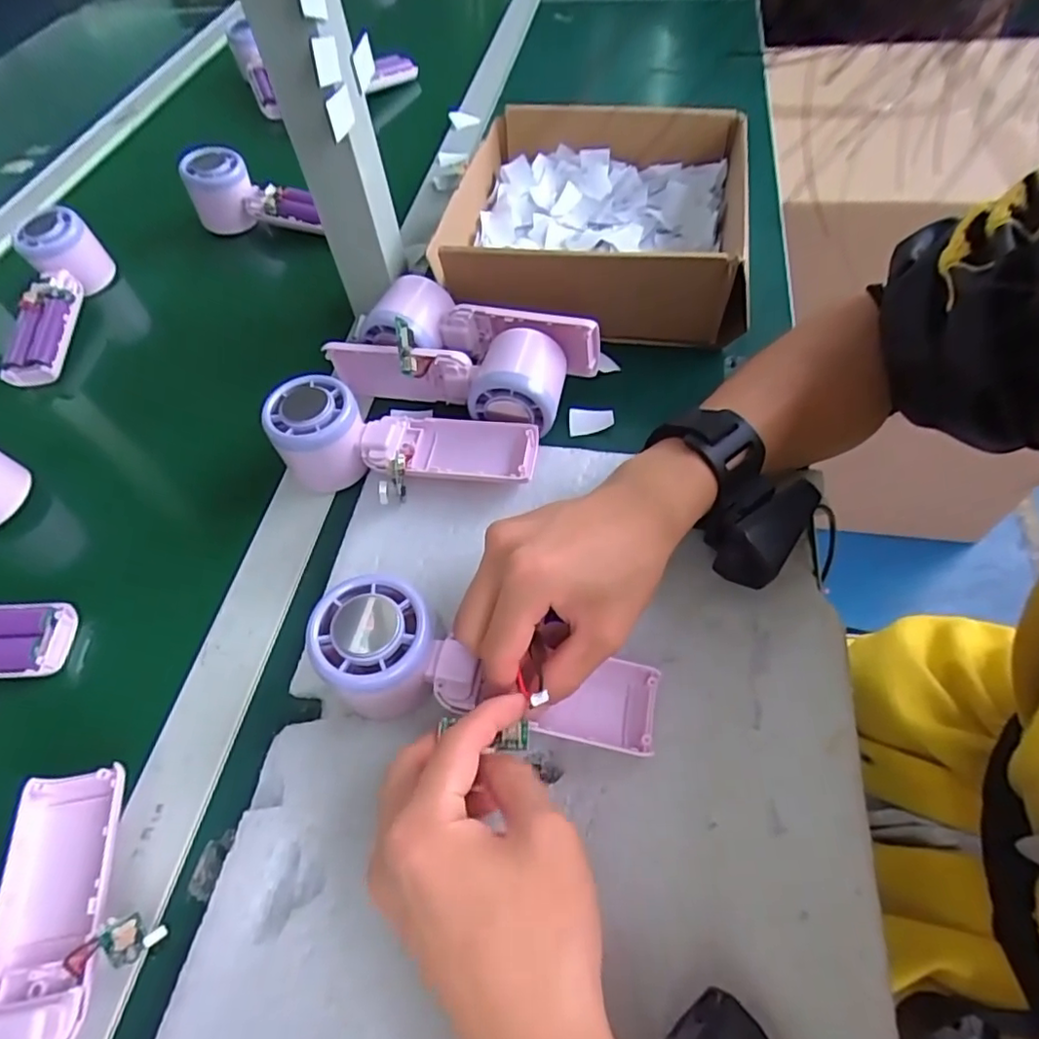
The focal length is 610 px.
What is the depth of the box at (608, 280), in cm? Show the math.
Edges: (426, 250), (750, 250)
Real size ≈ 26.0 cm
Size in pixels = 750 - 426 = 324 px
Depth = focal length × real size / size in pixels = 610 × 26.0 / 324 = 49.0 cm
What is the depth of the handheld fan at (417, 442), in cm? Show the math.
Edges: (261, 412), (530, 478)
Real size ≈ 17.0 cm
Size in pixels = √((530 - 261)² + (478 - 412)²) = 277 px
Depth = focal length × real size / size in pixels = 610 × 17.0 / 277 = 37.4 cm
